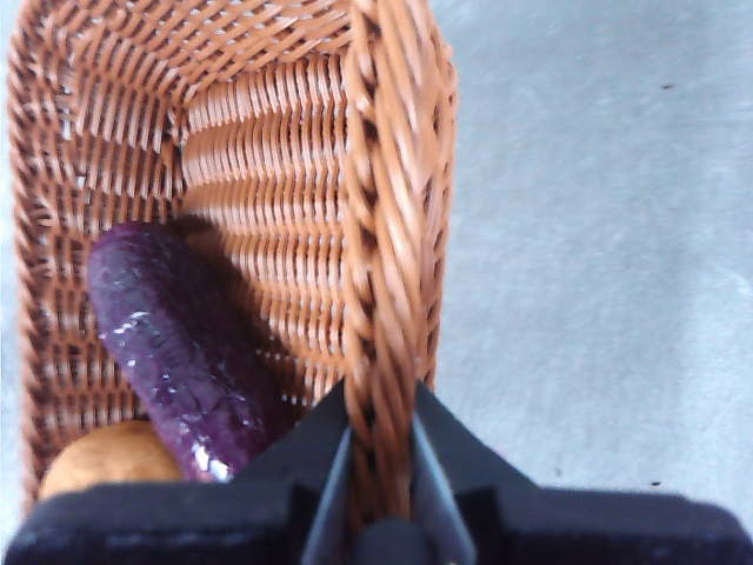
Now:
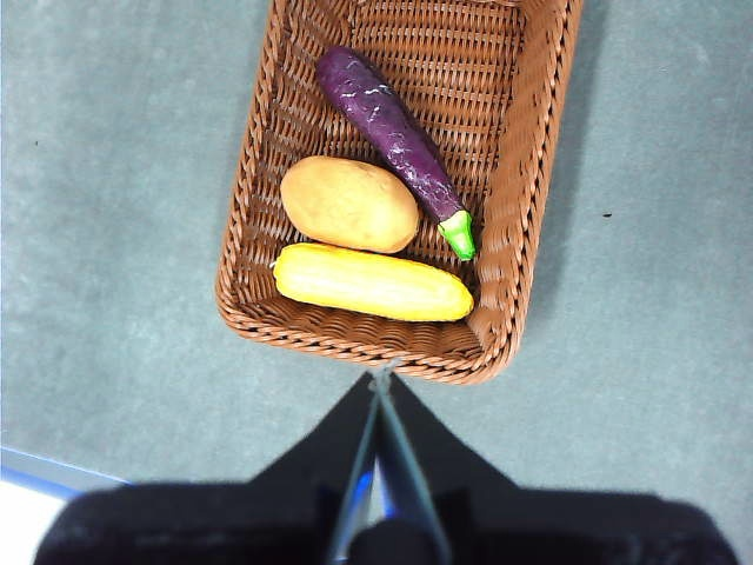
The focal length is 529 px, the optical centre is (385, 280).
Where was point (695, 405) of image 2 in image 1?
out of view
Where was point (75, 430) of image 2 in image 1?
out of view
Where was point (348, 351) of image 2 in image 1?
out of view
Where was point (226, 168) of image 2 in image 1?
hidden
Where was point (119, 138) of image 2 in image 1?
hidden
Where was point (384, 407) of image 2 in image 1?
on the gripper
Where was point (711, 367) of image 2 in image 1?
out of view
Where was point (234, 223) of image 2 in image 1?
hidden
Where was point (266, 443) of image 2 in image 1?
out of view
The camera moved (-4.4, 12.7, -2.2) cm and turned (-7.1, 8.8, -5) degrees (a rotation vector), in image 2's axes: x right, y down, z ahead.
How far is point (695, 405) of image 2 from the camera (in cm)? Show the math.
Same point in image 1: out of view, so can't triangulate
Estimated depth ≈ 34.0 cm
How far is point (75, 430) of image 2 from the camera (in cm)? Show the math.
Same point in image 1: out of view, so can't triangulate
Estimated depth ≈ 41.9 cm
